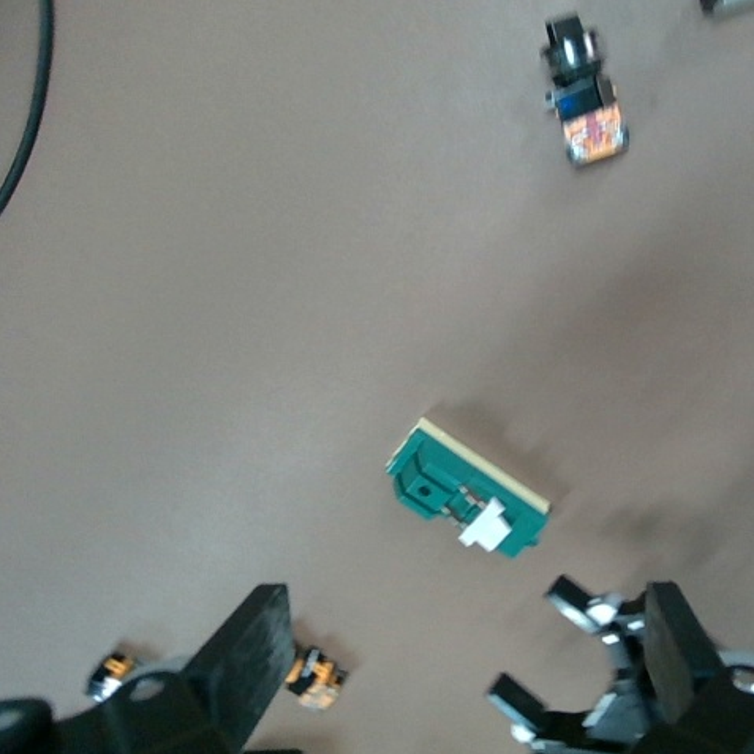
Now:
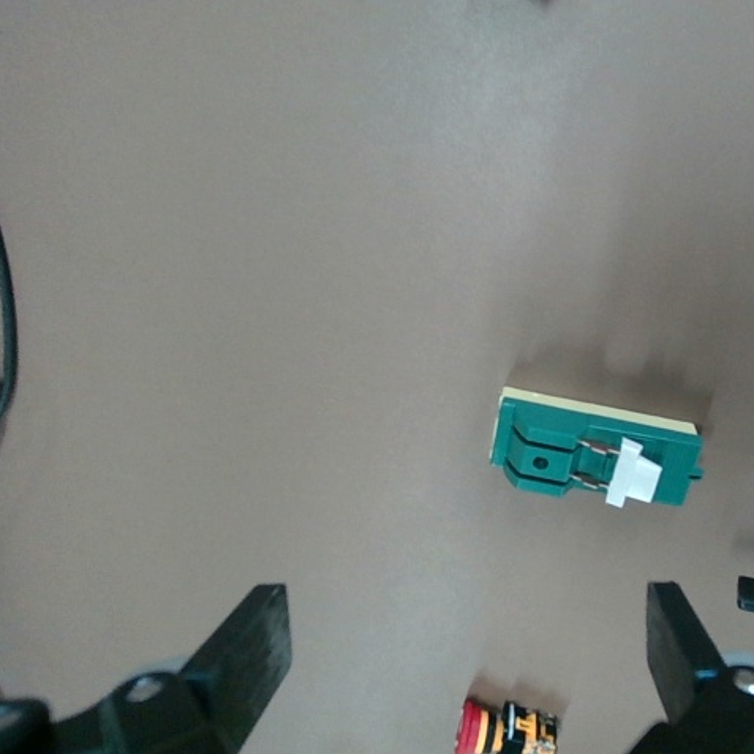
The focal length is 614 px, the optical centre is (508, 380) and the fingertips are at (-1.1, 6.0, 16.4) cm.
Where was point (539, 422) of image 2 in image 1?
[437, 461]
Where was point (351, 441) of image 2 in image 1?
[280, 405]
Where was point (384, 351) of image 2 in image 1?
[339, 350]
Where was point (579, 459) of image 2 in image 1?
[453, 498]
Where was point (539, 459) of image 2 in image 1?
[425, 488]
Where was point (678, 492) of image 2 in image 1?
[514, 549]
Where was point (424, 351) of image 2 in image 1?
[371, 364]
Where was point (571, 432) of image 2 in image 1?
[457, 478]
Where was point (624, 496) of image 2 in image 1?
[474, 539]
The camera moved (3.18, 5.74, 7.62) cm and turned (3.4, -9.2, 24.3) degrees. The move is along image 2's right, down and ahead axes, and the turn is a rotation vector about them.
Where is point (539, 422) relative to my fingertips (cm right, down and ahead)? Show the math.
In image 1: (437, 461)
Lens distortion: small
Corrected for the turn = (437, 461) rotated by (-3.4, 9.2, -24.3) degrees = (580, 499)
Shift in y = 499 - 422 = 77 px
Pixels from centre = 499 - 380 = 119 px
Depth = (focal length · move down - pixels from centre · move ahead) / shift = (614 · 5.74 - 119 · 7.62) / 77 = (3524.36 - 906.78) / 77 = 2617.58 / 77 = 34.0 cm
Right of the camera = (x - centre x) · depth / focal length = (539 - 508) · 34.0 / 614 = 1.7 cm
Down from the camera = (y - centre y) · depth / focal length = (422 - 380) · 34.0 / 614 = 2.3 cm
From the fingertips = (right, down, depth) - fingertips = (1.7, 2.3, 34.0) - (-1.1, 6.0, 16.4) = (2.8, -3.7, 17.6) cm
Between the fingers? no
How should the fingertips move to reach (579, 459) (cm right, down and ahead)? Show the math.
In image 1: (453, 498)
Lens distortion: small
Corrected for the turn = (453, 498) rotated by (-3.4, 9.2, -24.3) degrees = (611, 528)
Shift in y = 528 - 459 = 69 px
Pixels from centre = 528 - 380 = 148 px
Depth = (focal length · move down - pixels from centre · move ahead) / shift = (614 · 5.74 - 148 · 7.62) / 69 = (3524.36 - 1127.76) / 69 = 2396.6 / 69 = 34.7 cm
Right of the camera = (x - centre x) · depth / focal length = (579 - 508) · 34.7 / 614 = 4.0 cm
Down from the camera = (y - centre y) · depth / focal length = (459 - 380) · 34.7 / 614 = 4.5 cm
From the fingertips = (right, down, depth) - fingertips = (4.0, 4.5, 34.7) - (-1.1, 6.0, 16.4) = (5.1, -1.5, 18.3) cm
Between the fingers? no
